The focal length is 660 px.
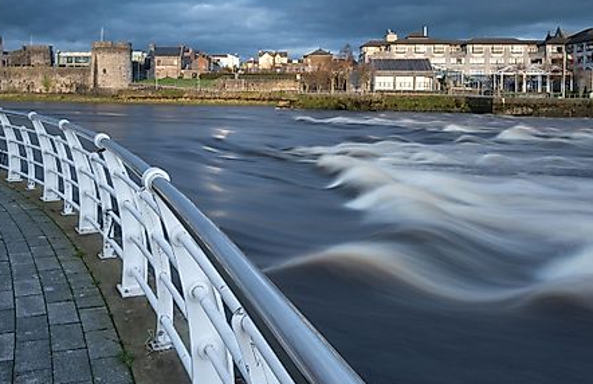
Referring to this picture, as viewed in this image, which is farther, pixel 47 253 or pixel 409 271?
pixel 409 271

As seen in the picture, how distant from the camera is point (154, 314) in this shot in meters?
4.15

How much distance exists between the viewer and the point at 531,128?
41.6 meters

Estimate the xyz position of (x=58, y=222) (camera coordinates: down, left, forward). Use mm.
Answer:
(317, 2500, 6816)

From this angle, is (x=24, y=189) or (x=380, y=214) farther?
(x=380, y=214)

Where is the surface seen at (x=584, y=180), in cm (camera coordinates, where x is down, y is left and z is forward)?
(-33, -794, 1903)

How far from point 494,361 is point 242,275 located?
500cm

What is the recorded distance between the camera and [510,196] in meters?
15.3

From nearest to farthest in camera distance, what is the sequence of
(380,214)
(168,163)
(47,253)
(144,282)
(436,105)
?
(144,282) → (47,253) → (380,214) → (168,163) → (436,105)

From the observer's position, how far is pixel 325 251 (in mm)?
10112

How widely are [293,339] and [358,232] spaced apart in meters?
10.3

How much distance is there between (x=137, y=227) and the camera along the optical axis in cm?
436

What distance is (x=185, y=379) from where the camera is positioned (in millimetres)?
3325

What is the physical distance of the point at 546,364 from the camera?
6135 millimetres

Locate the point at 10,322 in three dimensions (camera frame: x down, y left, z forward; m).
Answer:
(0.80, 1.76, 3.98)

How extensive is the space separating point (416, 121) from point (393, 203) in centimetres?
3785

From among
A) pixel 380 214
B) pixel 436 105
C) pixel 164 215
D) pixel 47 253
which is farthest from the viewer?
pixel 436 105

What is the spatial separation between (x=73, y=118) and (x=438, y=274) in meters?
42.3

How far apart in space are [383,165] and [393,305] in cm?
1317

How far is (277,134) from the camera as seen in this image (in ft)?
124

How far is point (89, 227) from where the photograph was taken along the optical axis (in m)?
6.23

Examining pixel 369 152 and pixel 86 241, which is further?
pixel 369 152

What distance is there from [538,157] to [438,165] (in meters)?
6.35
